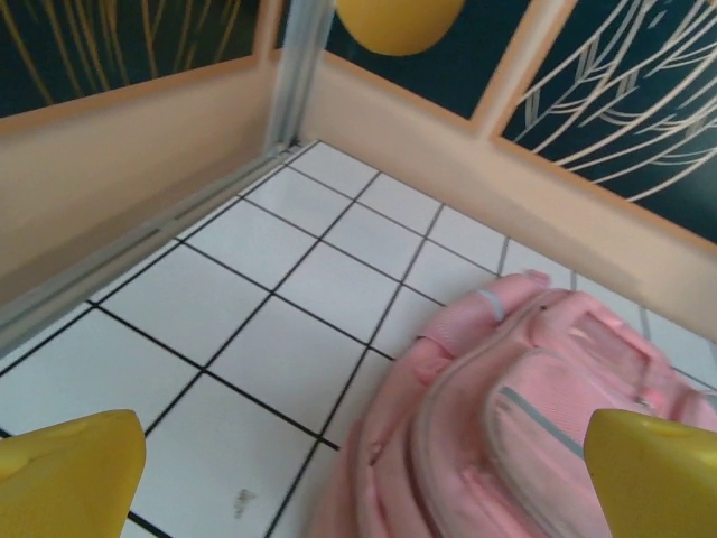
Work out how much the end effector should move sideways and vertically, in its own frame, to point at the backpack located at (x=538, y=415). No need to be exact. right: 11 cm / down: 13 cm
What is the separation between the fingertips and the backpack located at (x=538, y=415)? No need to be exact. 22 cm
